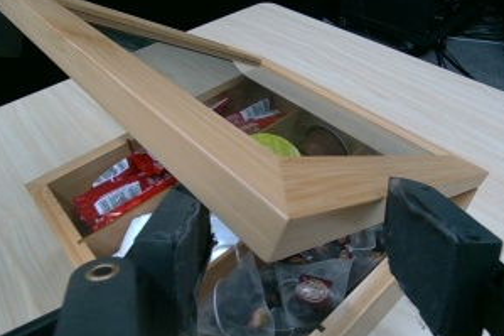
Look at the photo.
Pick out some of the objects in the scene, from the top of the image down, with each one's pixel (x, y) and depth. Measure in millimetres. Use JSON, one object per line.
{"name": "red snack packet", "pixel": [144, 162], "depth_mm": 269}
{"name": "red snack packet", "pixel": [123, 168], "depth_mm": 288}
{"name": "red snack packet", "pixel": [166, 181], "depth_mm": 262}
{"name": "red snack packet", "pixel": [100, 200], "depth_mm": 252}
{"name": "clear plastic packet", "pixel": [366, 238], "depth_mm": 246}
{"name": "clear plastic packet", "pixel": [329, 250], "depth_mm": 240}
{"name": "clear plastic packet", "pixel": [364, 262], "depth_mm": 238}
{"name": "clear plastic packet", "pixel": [267, 274], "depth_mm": 236}
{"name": "clear plastic packet", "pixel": [310, 292], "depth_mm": 214}

